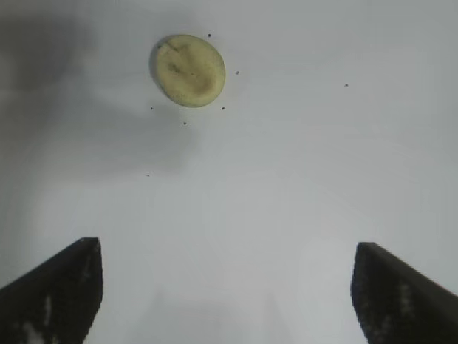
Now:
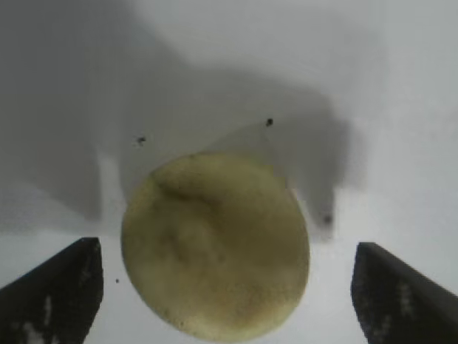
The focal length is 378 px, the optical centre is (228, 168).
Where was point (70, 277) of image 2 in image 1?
on the gripper
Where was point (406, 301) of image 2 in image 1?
on the gripper
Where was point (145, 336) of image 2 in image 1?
[169, 134]
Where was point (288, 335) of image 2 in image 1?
[235, 125]
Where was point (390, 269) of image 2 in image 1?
on the gripper
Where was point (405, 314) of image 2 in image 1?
on the gripper
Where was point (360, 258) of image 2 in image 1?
on the gripper
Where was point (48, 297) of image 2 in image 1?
on the gripper
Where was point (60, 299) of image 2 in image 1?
on the gripper
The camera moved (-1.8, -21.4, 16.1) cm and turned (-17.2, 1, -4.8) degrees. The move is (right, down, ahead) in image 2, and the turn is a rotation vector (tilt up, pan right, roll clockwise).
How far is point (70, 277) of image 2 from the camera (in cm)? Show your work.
Match in image 1: it moves with the camera, so can't triangulate
Estimated depth ≈ 9.8 cm
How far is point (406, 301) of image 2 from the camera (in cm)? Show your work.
Match in image 1: it moves with the camera, so can't triangulate
Estimated depth ≈ 9.1 cm
